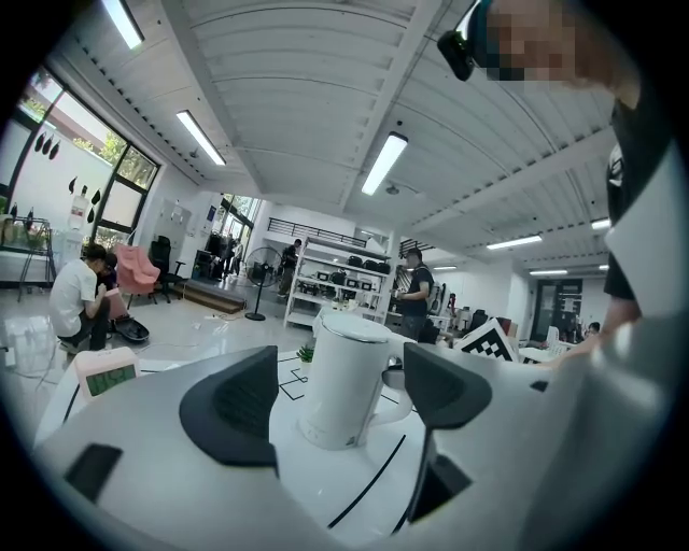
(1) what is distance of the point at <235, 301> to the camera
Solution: 298 cm.
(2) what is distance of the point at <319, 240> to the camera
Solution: 326 cm.
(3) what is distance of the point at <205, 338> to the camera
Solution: 157 cm.
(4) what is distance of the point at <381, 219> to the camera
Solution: 383 cm.
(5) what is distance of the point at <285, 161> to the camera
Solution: 239 cm.
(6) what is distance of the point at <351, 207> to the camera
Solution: 371 cm.
